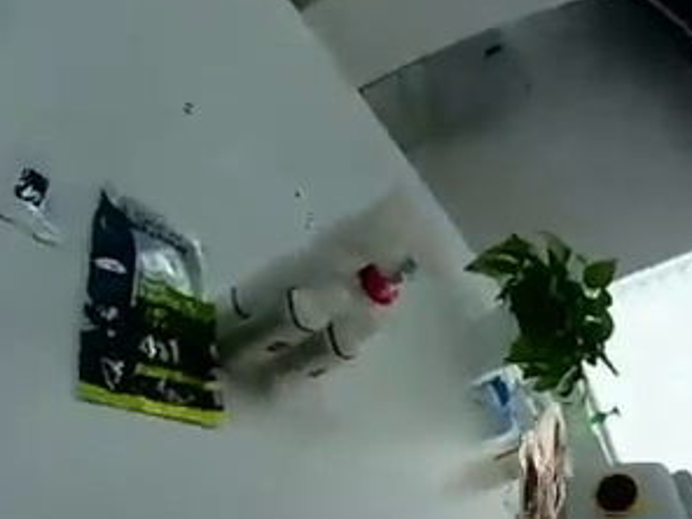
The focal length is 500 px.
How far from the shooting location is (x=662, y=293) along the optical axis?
2.137m

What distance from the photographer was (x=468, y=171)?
2973mm

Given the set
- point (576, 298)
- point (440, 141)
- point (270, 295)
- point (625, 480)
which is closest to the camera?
point (625, 480)

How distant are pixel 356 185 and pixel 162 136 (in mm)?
470

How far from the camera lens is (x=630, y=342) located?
2.133 meters

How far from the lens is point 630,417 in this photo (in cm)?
198.6

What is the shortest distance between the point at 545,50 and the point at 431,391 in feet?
10.438

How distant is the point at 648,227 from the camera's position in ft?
7.443

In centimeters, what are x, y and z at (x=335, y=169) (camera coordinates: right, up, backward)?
(-2.2, 14.2, -78.6)

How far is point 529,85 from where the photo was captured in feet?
9.993

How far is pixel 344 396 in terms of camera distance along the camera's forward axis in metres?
0.503

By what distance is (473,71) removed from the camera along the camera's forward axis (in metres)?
3.327

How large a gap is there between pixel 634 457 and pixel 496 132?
6.962 ft

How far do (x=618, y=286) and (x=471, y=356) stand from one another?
1653 mm

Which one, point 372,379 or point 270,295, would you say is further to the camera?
point 372,379

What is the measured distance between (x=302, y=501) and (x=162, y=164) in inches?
11.75

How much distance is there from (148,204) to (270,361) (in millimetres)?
157

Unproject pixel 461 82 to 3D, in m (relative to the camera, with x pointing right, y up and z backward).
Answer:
(0.732, 1.277, -3.326)

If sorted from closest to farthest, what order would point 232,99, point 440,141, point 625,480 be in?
point 625,480 < point 232,99 < point 440,141

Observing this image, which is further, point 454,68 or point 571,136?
point 454,68

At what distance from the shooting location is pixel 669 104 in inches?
98.56

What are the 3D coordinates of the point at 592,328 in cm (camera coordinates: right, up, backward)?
(52.6, -14.2, -95.7)

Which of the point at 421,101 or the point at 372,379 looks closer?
the point at 372,379
